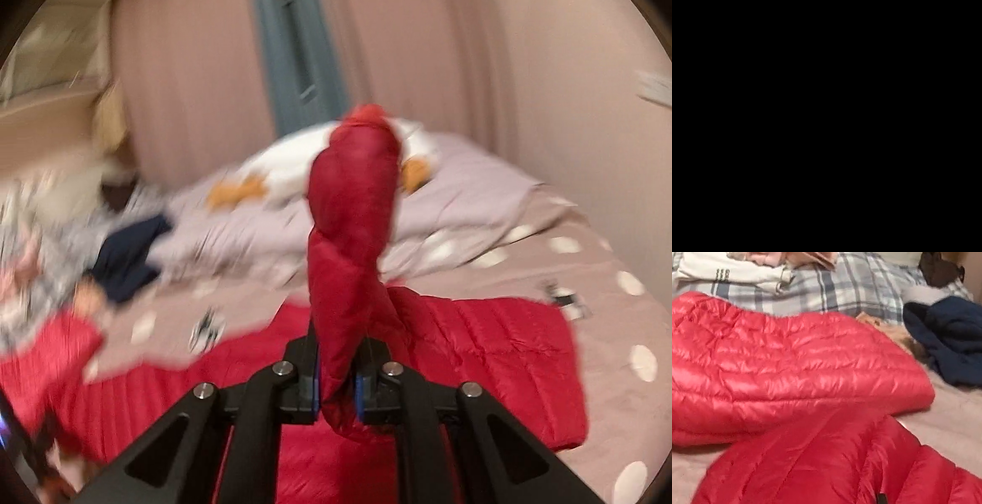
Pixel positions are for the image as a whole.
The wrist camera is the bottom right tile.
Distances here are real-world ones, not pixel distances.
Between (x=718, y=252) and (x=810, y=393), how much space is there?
0.548 m

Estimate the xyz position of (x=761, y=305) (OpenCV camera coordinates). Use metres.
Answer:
(-0.157, -0.178, 0.610)

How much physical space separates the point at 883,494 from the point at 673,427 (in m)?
0.225

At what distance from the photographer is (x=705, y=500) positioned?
0.142m

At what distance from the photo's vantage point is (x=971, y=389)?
0.457 metres

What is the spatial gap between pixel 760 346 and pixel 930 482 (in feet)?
0.870

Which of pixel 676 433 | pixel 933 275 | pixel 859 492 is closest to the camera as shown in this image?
pixel 859 492

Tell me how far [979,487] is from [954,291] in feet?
3.831

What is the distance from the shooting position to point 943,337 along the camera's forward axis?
1.864 feet

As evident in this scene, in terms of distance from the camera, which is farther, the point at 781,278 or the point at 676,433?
the point at 781,278

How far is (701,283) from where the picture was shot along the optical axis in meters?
0.583

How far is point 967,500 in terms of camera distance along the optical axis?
0.427 ft

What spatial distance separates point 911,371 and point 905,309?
0.306 metres

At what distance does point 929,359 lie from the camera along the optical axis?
523 mm

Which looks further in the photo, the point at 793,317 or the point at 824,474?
the point at 793,317

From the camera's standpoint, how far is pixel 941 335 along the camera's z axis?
570 millimetres

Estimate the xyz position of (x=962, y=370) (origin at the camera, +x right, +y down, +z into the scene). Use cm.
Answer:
(26.1, -2.3, 47.1)

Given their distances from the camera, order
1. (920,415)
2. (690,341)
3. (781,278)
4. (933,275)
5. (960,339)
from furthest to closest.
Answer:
(933,275), (781,278), (960,339), (920,415), (690,341)

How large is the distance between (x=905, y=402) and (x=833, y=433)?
0.231m

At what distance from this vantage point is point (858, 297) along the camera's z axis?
0.747 meters

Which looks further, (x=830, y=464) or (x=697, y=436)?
(x=697, y=436)

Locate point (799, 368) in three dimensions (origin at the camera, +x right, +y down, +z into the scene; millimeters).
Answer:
(-32, -12, 306)

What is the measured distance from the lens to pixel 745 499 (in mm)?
116
